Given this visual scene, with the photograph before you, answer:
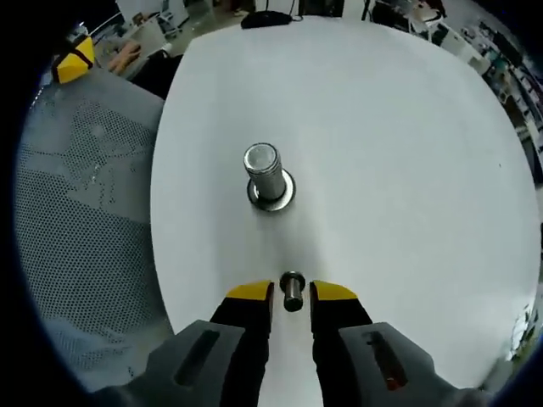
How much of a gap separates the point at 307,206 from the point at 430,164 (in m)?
0.16

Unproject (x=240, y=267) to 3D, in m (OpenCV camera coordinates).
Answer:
(-0.036, 0.054, 0.141)

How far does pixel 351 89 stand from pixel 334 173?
126 mm

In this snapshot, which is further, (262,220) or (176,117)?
(176,117)

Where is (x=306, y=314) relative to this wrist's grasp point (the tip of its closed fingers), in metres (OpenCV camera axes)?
(0.008, 0.039, 0.002)

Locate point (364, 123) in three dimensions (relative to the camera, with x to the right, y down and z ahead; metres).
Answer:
(0.089, -0.087, 0.169)

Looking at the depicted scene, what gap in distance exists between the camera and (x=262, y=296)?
0.272 ft

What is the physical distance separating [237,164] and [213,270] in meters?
0.10

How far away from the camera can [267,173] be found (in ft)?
0.30

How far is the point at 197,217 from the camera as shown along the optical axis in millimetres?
153

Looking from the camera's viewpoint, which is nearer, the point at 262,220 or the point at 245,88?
the point at 262,220

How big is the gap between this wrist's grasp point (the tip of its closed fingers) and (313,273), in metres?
0.02

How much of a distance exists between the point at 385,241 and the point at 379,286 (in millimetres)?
41

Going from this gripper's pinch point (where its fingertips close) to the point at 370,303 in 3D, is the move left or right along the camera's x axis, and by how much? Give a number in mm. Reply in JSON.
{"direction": "right", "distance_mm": 66}

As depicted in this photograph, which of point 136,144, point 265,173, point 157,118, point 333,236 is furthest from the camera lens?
point 157,118

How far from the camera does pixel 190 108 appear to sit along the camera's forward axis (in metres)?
0.19

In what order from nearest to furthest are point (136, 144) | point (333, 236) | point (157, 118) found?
1. point (333, 236)
2. point (136, 144)
3. point (157, 118)

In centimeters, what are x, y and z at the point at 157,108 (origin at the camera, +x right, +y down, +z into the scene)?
(-19.5, -14.6, 19.7)

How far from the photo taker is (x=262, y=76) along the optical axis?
0.19 m

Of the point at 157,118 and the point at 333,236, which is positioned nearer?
the point at 333,236

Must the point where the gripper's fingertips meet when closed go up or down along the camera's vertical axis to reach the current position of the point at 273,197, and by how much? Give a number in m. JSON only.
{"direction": "up", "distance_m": 0.060}

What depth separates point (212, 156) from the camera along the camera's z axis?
167mm

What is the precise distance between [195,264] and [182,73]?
1.008ft

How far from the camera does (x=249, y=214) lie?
15.2 centimetres

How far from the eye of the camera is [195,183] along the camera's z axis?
0.16m

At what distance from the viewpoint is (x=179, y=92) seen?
19.9 cm

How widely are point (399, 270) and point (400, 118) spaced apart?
17.7 cm
